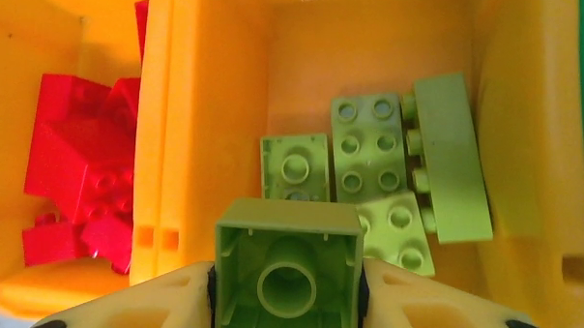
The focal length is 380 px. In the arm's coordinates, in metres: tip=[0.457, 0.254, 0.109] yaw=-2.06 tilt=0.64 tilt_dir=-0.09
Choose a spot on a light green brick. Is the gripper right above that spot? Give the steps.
Light green brick: at (289, 279)
Where the gripper would land: (286, 280)
Offset right in the picture ≈ 0.001 m
Offset up in the picture ≈ 0.000 m
Picture right, in the arm's axes = (cos(yaw), sin(yaw)) = (cos(-2.06), sin(-2.06)) = (-0.470, -0.883)
Picture up, in the arm's axes = (-sin(yaw), cos(yaw)) = (0.883, -0.470)
Move = offset right × picture right + offset up × picture up = 0.001 × (-0.470, -0.883) + 0.000 × (0.883, -0.470) = (0.000, -0.001) m
New position = tip + move = (0.457, 0.254) + (0.000, -0.001) = (0.457, 0.253) m
Distance to move = √(0.000² + (-0.001)²) = 0.001 m
Lined up (within 0.02 m)? 0.001 < 0.02, so yes
